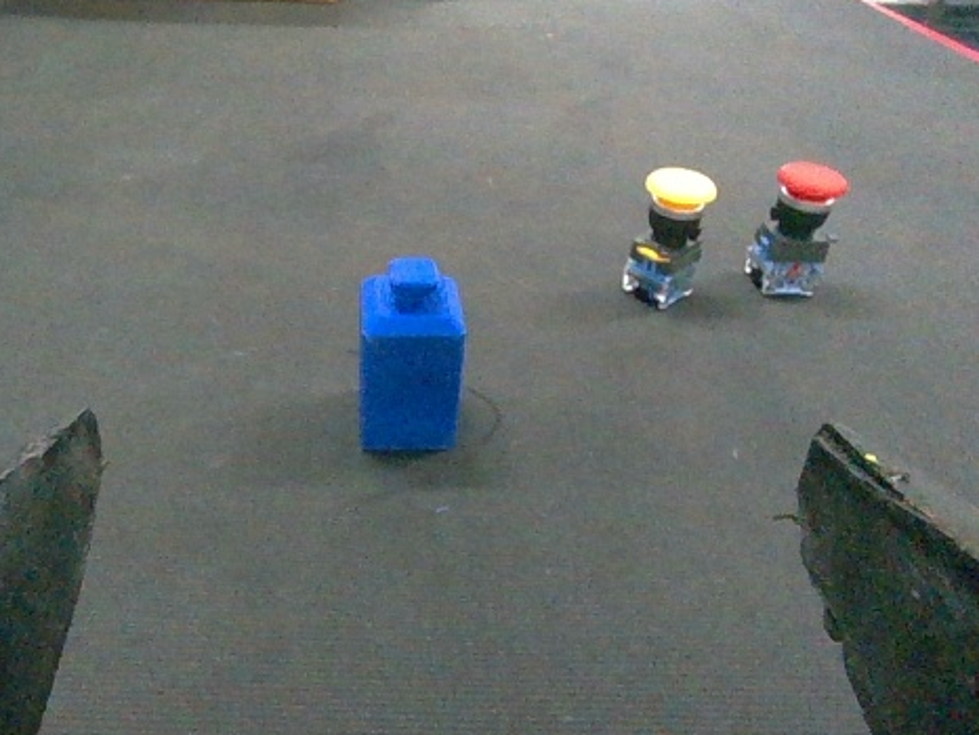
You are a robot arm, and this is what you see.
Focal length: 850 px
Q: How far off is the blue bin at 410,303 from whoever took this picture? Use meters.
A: 0.373 meters
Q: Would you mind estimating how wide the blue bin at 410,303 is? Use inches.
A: 1.8 inches
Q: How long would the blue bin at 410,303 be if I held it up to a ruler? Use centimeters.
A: 9.2 centimeters
